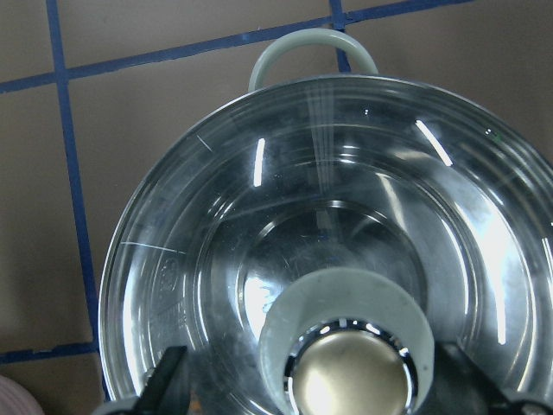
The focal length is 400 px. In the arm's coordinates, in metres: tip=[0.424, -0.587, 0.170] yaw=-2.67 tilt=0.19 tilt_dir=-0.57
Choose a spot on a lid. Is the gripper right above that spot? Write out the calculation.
Lid: pixel (465, 233)
Spot straight below the gripper: (308, 354)
Error right in the image ≈ 0.089 m
Error up in the image ≈ 0.047 m
Image right, in the arm's axes = (cos(yaw), sin(yaw)) = (cos(-2.67), sin(-2.67)) = (-0.891, -0.454)
Image up, in the arm's axes = (-sin(yaw), cos(yaw)) = (0.454, -0.891)
Move = error right × image right + error up × image up = 0.089 × (-0.891, -0.454) + 0.047 × (0.454, -0.891) = (-0.058, -0.082) m
Target = tip + move = (0.424, -0.587) + (-0.058, -0.082) = (0.366, -0.669) m
Length of the move = √((-0.058)² + (-0.082)²) = 0.100 m
Lined up (within 0.02 m)? 0.100 ≥ 0.02, so no
